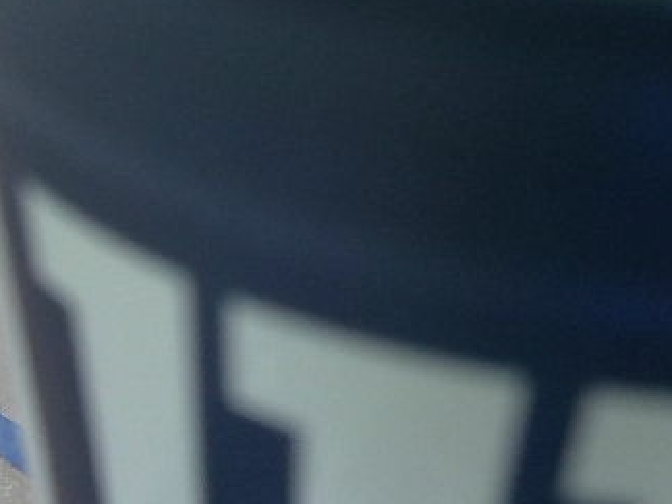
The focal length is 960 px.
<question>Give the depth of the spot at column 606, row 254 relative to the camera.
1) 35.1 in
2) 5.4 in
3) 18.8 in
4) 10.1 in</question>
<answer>2) 5.4 in</answer>
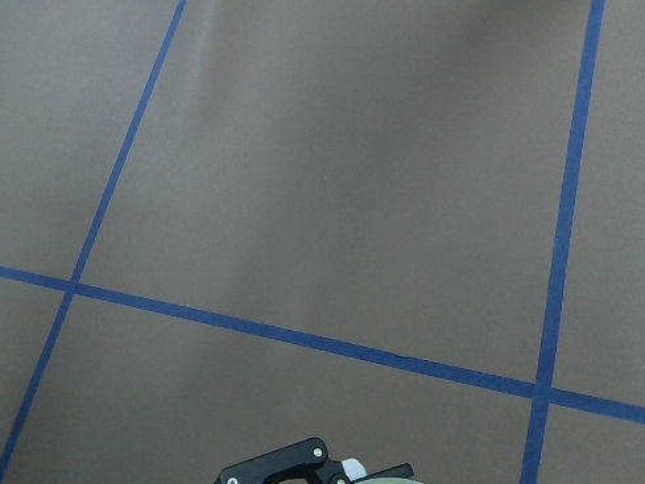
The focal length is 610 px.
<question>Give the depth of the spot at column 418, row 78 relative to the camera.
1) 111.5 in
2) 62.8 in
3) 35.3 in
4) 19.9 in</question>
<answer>4) 19.9 in</answer>
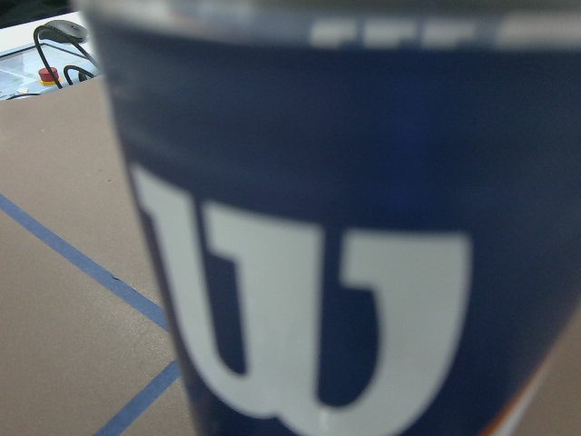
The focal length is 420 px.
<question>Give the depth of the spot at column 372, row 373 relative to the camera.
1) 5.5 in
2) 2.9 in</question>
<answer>1) 5.5 in</answer>
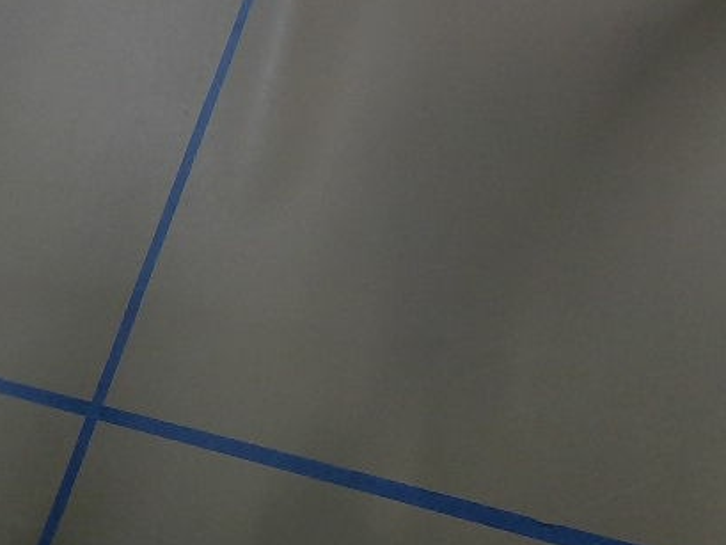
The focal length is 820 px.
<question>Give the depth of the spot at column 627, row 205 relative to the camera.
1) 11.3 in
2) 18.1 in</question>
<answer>2) 18.1 in</answer>
